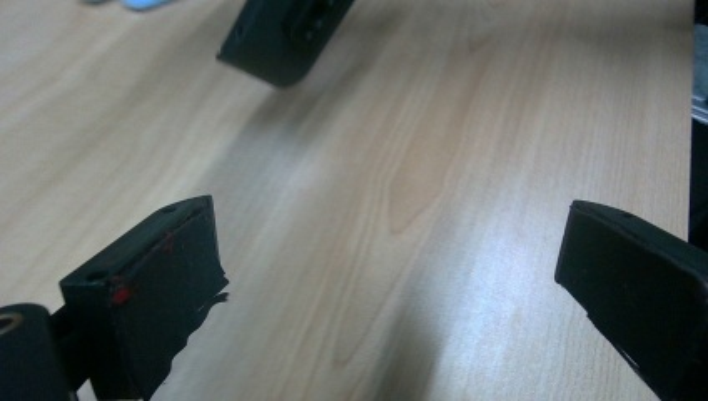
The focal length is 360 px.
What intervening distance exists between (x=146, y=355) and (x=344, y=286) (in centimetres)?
9.3

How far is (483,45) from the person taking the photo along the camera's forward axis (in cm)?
21.9

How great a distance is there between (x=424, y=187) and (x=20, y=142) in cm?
19.4

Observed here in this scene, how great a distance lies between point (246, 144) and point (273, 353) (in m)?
0.098

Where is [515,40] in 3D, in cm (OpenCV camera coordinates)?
(10.0, -9.9, 22.3)

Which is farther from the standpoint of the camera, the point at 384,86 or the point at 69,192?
the point at 384,86

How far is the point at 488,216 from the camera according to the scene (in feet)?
0.552

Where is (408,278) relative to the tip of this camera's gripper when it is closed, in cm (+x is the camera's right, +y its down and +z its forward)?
(1.3, 2.5, 4.0)

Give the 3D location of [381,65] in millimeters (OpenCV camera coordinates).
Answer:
(16, -77, 207)

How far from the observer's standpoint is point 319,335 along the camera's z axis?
0.141 m

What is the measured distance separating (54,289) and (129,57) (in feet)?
0.419

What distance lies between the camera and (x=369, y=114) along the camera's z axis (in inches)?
7.51

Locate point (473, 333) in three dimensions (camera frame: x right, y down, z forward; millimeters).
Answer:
(48, 53, 145)

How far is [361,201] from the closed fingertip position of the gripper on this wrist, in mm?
55

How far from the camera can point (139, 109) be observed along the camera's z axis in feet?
0.604

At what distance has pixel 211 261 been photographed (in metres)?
0.086

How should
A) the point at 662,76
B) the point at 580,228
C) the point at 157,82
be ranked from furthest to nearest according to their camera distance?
1. the point at 662,76
2. the point at 157,82
3. the point at 580,228

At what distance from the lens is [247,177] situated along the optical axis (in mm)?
170

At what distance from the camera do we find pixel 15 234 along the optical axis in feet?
0.500

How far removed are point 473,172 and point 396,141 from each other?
0.041m

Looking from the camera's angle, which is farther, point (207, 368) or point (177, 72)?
point (177, 72)

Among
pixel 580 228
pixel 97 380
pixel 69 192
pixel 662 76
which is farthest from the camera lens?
pixel 662 76

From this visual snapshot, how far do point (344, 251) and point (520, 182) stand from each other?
9.3 centimetres

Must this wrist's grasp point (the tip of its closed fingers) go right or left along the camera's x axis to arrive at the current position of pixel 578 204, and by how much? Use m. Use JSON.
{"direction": "right", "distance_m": 0.043}

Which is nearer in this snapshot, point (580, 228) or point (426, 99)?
point (580, 228)

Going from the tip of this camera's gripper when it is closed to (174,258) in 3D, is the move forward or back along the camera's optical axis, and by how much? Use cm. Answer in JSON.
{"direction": "back", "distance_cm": 4.2}

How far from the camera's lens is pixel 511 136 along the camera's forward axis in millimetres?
190
